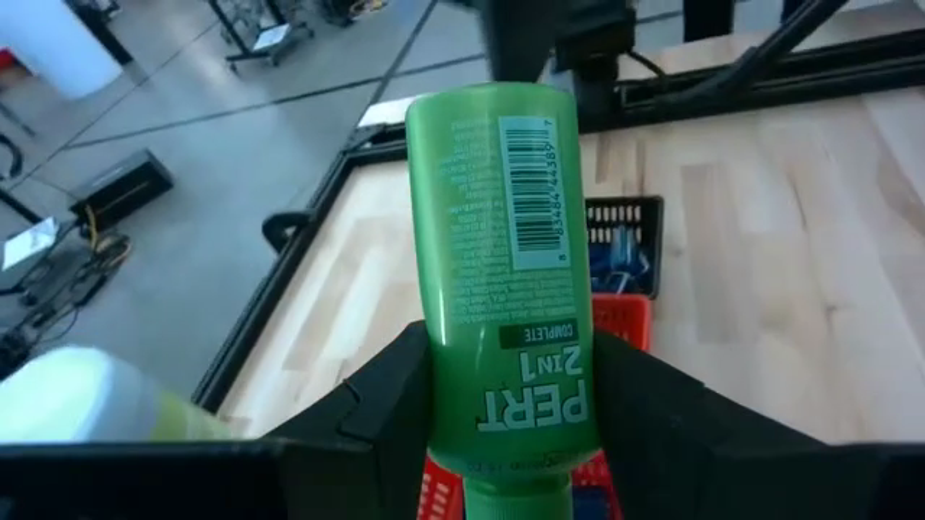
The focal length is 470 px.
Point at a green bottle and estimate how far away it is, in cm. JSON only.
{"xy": [493, 132], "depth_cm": 9.2}
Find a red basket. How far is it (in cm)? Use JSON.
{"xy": [622, 309], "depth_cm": 35.0}
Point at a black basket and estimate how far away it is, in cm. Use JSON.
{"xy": [633, 211], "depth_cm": 41.5}
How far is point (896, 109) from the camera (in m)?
0.45
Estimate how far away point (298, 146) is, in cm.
270.0
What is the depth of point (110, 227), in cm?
287.6
